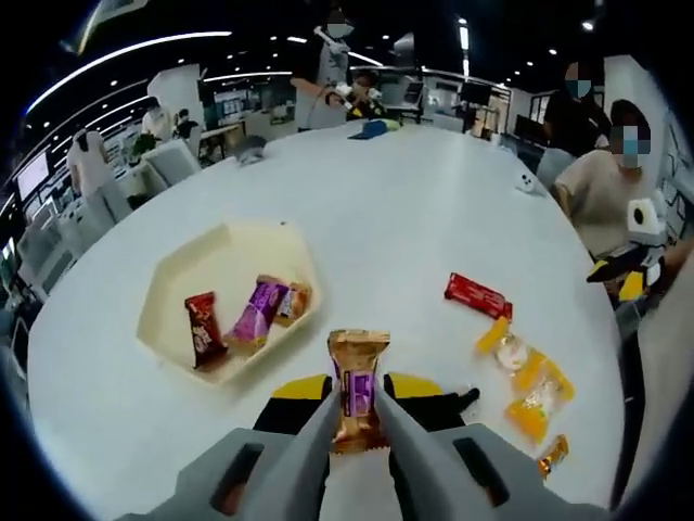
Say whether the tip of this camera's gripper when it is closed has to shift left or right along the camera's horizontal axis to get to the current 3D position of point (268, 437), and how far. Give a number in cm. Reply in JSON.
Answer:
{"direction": "left", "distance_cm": 2.3}

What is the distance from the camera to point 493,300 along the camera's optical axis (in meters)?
0.21

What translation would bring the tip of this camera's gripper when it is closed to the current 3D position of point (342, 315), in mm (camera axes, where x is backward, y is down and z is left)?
(-93, -5, 7)

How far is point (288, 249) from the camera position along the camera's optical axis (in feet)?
0.84

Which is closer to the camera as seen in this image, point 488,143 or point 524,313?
point 524,313

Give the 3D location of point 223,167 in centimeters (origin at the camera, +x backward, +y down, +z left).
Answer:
(-63.1, -33.5, 43.1)

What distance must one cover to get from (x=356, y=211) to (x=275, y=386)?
28.7 cm

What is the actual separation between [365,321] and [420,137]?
1076mm

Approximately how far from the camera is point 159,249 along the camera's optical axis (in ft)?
0.99

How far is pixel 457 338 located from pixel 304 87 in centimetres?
132.8

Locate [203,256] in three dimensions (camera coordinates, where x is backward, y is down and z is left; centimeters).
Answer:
(-25.4, -1.4, 19.4)

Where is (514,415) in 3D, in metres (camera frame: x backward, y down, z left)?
(-0.124, 0.121, -0.133)

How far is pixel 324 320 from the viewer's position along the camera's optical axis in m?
0.21

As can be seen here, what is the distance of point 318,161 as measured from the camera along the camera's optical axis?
0.59m

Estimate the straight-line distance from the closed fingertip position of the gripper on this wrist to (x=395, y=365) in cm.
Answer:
7.3

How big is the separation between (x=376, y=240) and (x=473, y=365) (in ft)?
0.65

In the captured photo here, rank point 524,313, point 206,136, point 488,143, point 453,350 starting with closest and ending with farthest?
point 453,350 → point 524,313 → point 488,143 → point 206,136

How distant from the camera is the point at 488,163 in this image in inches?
27.88

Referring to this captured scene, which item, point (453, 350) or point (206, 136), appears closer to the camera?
point (453, 350)

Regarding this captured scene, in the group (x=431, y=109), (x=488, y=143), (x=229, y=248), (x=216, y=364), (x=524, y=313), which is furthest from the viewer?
(x=431, y=109)

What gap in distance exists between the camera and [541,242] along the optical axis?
12.61 inches

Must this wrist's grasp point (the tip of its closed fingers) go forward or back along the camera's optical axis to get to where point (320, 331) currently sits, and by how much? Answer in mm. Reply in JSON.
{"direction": "forward", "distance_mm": 79}

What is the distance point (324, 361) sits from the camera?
0.593 feet

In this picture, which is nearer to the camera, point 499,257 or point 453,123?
point 499,257

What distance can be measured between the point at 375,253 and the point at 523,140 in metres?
3.73

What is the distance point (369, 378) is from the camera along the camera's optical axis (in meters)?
0.10

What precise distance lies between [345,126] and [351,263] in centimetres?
123.3
